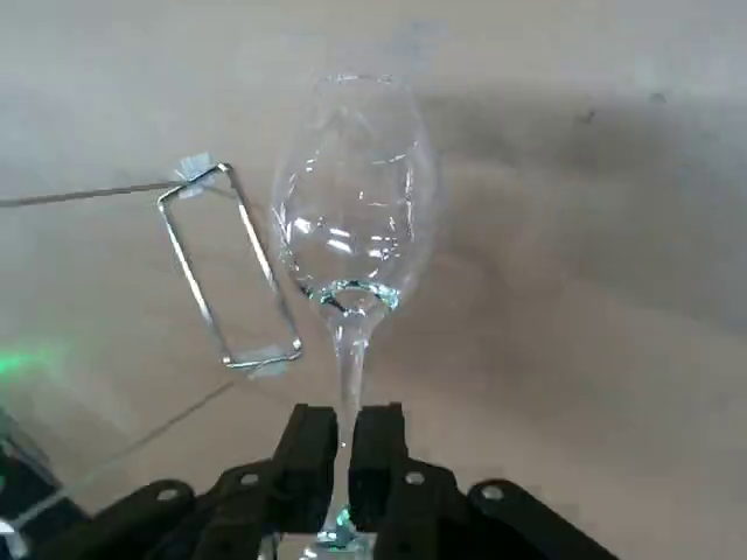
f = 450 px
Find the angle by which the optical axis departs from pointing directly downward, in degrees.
36 degrees
